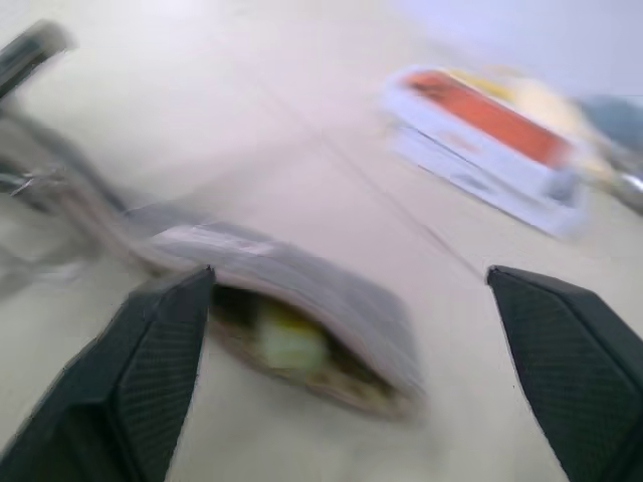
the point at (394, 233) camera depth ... 30 centimetres
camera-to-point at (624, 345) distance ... 6 centimetres
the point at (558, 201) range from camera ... 36 centimetres
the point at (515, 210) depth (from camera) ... 35 centimetres
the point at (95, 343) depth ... 6 centimetres
